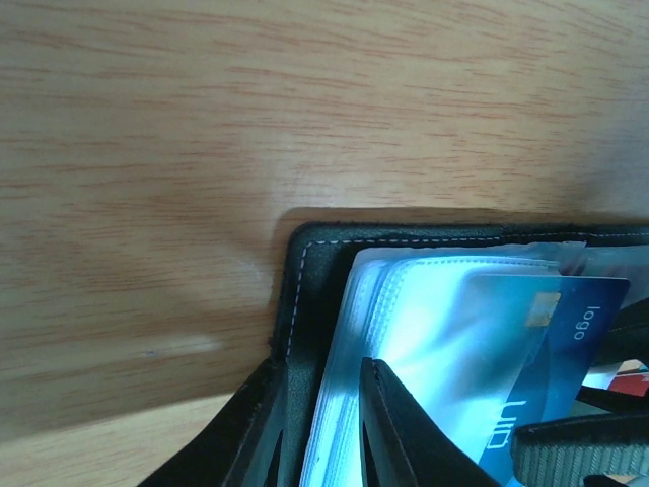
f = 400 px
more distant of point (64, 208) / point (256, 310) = point (256, 310)
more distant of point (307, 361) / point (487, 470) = point (487, 470)
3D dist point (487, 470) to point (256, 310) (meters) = 0.102
